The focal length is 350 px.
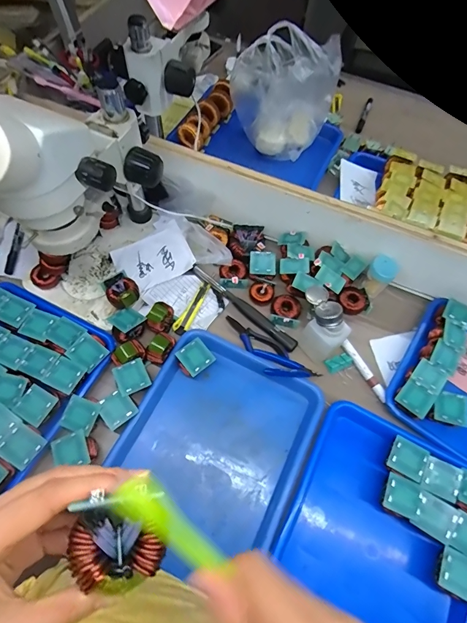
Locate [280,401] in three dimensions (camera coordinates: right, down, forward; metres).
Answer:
(0.075, 0.141, 0.555)

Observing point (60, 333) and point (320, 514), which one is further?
point (60, 333)

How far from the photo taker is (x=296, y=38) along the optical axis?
64.3cm

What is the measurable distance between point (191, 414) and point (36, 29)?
5.260 ft

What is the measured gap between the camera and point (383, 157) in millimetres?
813

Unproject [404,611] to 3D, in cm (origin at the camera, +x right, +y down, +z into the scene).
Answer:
(22.2, 38.9, 45.8)

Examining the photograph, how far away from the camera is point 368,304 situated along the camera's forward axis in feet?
2.08

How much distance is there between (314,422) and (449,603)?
26.8 cm

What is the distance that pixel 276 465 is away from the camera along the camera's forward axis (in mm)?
516

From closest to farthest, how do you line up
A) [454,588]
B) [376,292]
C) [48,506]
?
[48,506] → [454,588] → [376,292]

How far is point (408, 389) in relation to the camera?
54.0 cm

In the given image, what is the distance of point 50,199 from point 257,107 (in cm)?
51.9

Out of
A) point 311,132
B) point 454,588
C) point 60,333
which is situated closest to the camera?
point 454,588

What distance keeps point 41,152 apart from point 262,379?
0.42 meters

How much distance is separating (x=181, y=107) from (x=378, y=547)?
915 millimetres

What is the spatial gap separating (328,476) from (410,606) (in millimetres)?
180

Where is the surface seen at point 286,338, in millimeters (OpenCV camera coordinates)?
(90, 45, 598)

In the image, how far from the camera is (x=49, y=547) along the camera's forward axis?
0.654 feet

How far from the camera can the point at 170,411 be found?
0.54 meters

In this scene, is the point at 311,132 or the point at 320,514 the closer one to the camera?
the point at 320,514

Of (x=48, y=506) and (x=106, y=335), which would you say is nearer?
(x=48, y=506)

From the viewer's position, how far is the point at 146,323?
575mm

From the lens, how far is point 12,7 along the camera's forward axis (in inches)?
48.49
